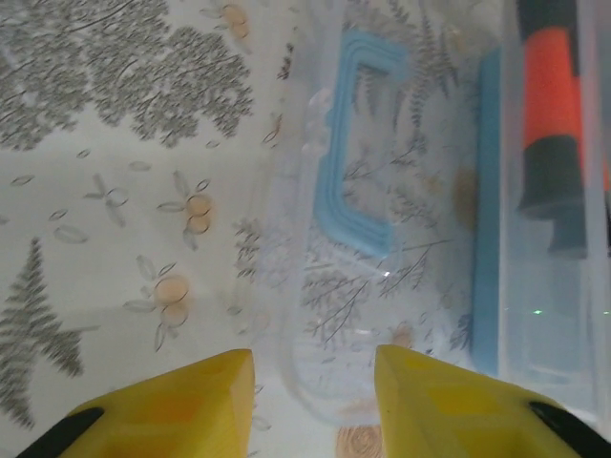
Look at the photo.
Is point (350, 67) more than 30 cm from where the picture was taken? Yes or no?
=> no
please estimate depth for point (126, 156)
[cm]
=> 14.6 cm
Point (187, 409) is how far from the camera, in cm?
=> 7.1 cm
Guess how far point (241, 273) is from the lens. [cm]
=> 16.6 cm
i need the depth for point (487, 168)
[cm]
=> 27.6 cm
